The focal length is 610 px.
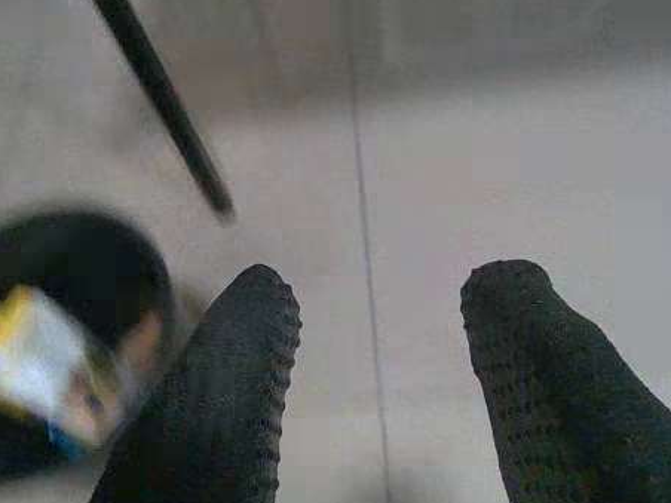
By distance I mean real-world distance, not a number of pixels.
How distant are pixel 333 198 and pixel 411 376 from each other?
0.267m

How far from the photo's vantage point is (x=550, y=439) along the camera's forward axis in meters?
0.067

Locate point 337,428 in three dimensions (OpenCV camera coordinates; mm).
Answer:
(2, 201, 682)

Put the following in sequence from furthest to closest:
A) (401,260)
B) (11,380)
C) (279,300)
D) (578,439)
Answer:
(401,260) → (11,380) → (279,300) → (578,439)

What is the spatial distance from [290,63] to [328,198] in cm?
25.9

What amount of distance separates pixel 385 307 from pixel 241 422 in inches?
26.76

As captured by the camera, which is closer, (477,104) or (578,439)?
(578,439)

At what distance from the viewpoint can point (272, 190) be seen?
0.840 m

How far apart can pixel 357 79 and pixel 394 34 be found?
101 mm

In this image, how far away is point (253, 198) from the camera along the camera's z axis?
2.750ft

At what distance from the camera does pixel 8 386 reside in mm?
555

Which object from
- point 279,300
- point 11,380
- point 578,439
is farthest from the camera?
point 11,380

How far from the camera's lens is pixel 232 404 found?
0.221ft

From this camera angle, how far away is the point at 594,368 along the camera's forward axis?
67mm

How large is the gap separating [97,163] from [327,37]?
0.407 metres

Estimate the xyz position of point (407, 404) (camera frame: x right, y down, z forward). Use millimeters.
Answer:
(81, 174, 685)

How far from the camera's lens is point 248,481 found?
0.062 metres

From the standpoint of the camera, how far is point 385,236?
78.5 centimetres

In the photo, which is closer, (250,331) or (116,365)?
(250,331)

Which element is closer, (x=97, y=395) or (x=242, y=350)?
(x=242, y=350)

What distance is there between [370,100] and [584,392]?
0.856 m

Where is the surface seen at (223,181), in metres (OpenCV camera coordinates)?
(-0.160, -0.100, 0.854)

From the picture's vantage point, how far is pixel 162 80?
2.017 feet
